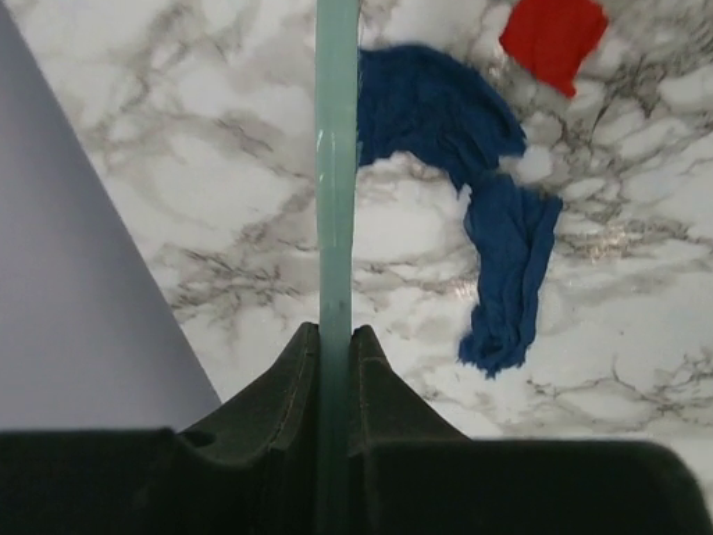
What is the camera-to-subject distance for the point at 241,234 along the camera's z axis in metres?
0.388

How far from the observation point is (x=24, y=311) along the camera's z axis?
0.364 meters

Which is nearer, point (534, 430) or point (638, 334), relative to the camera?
point (638, 334)

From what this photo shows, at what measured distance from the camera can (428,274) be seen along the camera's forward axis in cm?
35.6

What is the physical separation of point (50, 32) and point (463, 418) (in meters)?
0.397

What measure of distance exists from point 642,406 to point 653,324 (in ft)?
0.194

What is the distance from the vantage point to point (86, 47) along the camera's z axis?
0.370 metres

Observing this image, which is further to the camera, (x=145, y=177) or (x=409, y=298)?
(x=145, y=177)

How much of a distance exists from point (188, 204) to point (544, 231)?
24.4 cm

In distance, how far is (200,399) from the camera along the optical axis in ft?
1.531

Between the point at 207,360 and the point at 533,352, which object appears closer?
the point at 533,352

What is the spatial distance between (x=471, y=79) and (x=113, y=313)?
0.315 m

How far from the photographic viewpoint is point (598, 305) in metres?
0.329

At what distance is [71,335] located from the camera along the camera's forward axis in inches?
15.34

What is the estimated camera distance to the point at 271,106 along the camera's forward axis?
345 mm

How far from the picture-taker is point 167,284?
0.426m

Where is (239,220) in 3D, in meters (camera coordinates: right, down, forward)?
(-0.082, -0.033, 0.385)

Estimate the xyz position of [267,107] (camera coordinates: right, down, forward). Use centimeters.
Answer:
(-5.7, -10.2, 34.7)

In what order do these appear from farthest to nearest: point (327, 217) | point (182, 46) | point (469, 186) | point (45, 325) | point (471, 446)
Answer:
point (45, 325) > point (182, 46) > point (469, 186) > point (327, 217) > point (471, 446)

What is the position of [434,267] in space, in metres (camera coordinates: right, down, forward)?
(0.050, 0.000, 0.353)

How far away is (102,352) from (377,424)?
1.259 feet

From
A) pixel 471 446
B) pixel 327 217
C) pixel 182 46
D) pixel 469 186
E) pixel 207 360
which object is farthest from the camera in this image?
pixel 207 360

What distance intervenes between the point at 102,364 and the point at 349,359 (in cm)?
35.2
